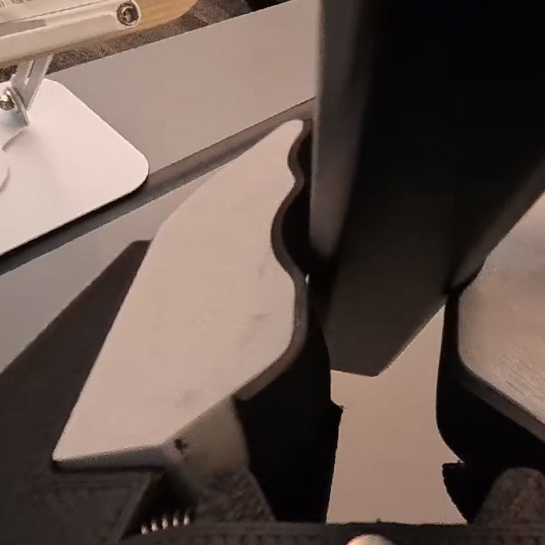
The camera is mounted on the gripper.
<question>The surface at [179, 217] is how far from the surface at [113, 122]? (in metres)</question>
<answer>It's about 0.397 metres.</answer>
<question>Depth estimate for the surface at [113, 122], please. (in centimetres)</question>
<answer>I'd estimate 46.9 centimetres.</answer>
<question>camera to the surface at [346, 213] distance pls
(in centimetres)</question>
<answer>6.9 centimetres from the camera.</answer>
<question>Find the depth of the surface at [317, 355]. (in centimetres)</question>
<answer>That's 8.6 centimetres.</answer>
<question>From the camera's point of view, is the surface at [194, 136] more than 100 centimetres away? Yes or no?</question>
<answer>No.</answer>
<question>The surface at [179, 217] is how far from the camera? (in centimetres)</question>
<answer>The depth is 10.3 centimetres.</answer>
